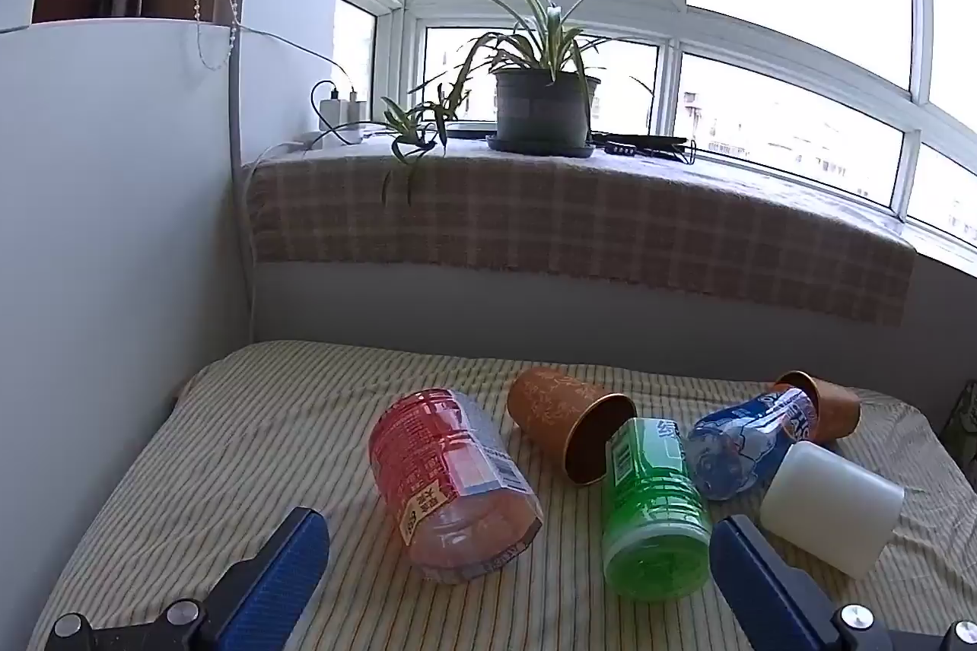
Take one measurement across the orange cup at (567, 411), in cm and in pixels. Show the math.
True span ≈ 5.8 cm
Edges: (544, 453), (584, 381)
Apparent span = √((584 - 544)² + (453 - 381)²) = 82 px
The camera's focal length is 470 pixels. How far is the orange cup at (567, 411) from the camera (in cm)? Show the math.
Distance from the camera = focal length × true span / apparent span = 470 × 5.8 / 82 = 33.2 cm
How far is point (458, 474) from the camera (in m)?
0.23
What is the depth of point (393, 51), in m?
0.95
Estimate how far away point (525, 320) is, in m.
0.57
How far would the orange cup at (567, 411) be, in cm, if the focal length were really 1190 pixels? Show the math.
Distance from the camera = focal length × true span / apparent span = 1190 × 5.8 / 82 = 84.2 cm
